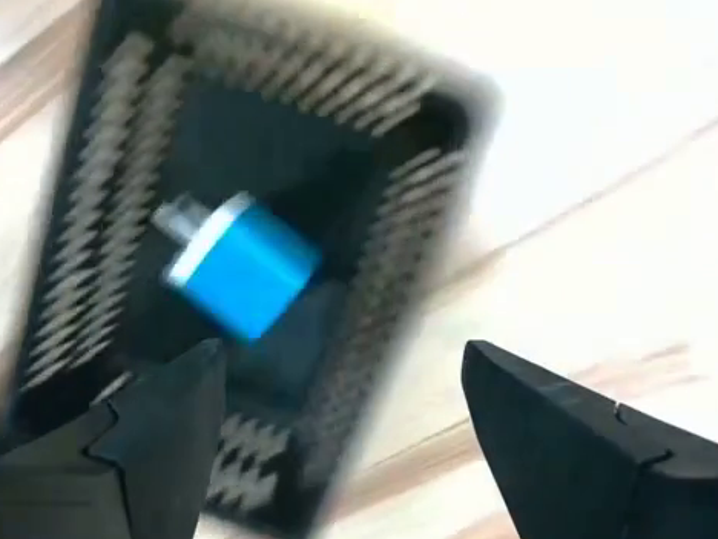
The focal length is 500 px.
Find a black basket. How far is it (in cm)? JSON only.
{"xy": [238, 102], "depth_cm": 18.1}
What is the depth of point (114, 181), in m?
0.186
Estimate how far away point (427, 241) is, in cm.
19.0
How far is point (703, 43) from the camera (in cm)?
17.3
